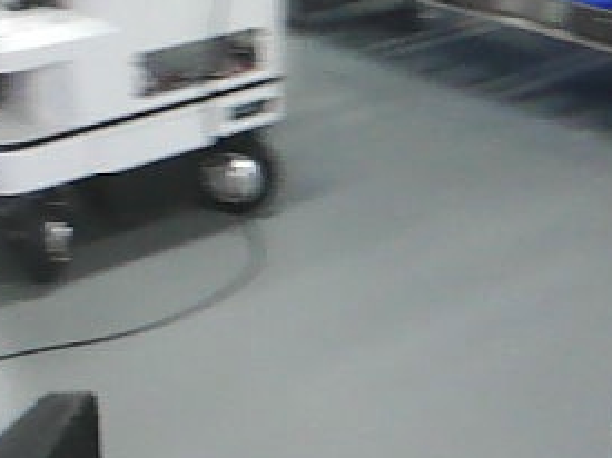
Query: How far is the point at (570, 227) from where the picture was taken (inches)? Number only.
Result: 97.7
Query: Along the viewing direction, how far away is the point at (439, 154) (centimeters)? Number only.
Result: 290.7
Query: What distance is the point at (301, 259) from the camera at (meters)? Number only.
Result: 2.357
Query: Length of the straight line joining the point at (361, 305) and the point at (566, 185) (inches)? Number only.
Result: 31.5
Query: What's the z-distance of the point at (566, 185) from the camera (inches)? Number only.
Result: 106.3
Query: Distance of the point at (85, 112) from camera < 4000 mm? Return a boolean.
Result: true
